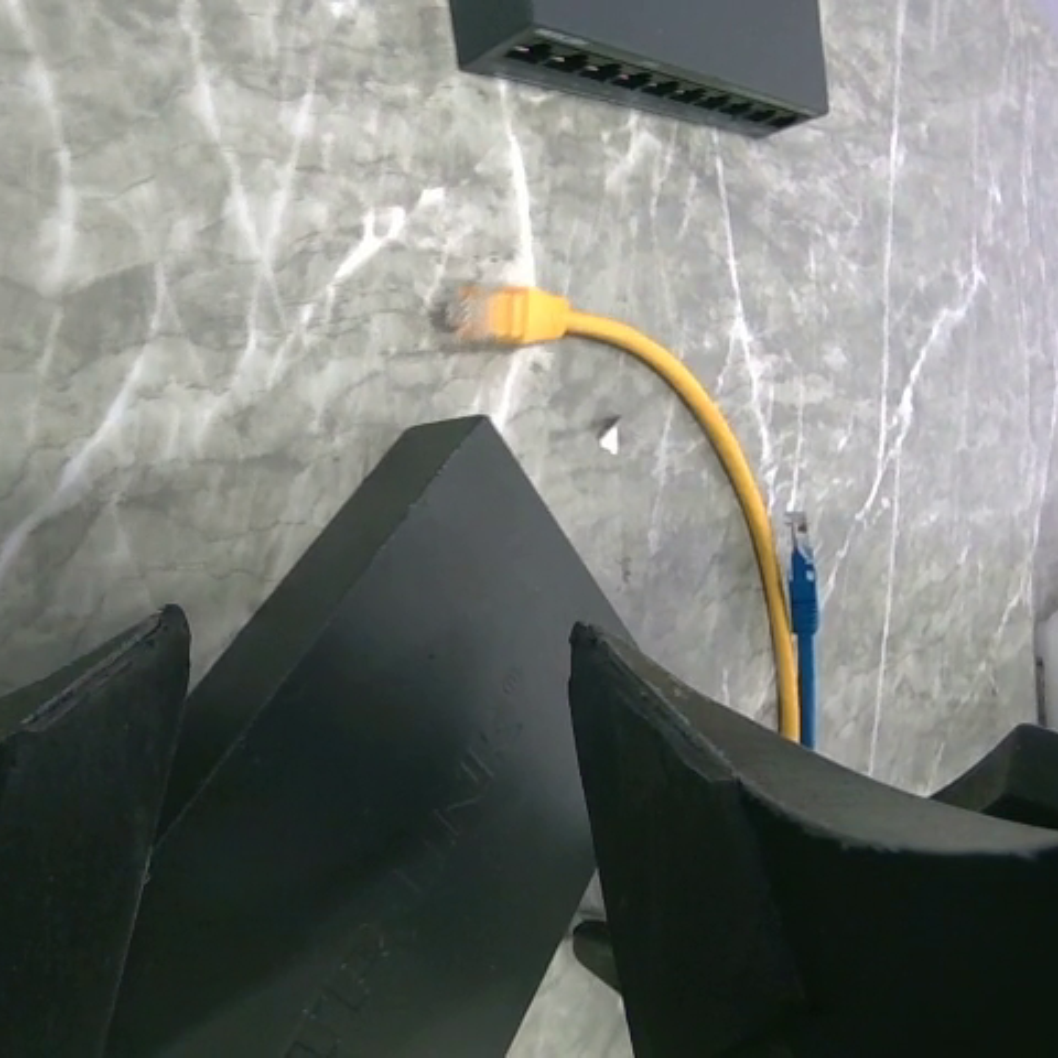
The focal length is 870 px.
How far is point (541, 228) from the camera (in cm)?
23.3
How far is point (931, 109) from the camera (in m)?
0.43
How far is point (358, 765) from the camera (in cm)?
15.7
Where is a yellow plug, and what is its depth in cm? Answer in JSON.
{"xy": [486, 314], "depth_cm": 21.2}
